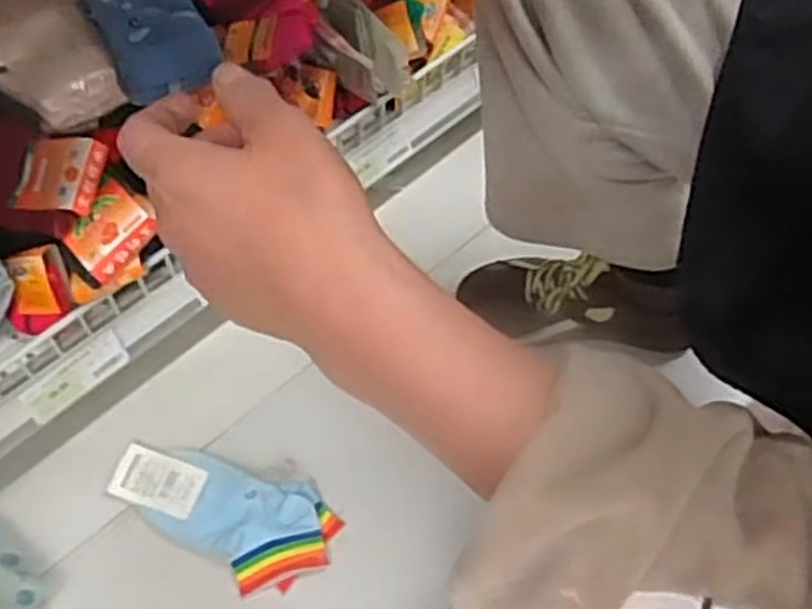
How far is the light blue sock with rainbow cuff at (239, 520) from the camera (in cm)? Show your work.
Edges: (133, 444), (306, 574)
Real span ~ 19.2 cm
Apparent span = sqrt((306 - 133)**2 + (574 - 444)**2) = 216 px
Focal length ~ 830 px
Depth = focal length * real span / apparent span = 830 * 19.2 / 216 = 73.8 cm
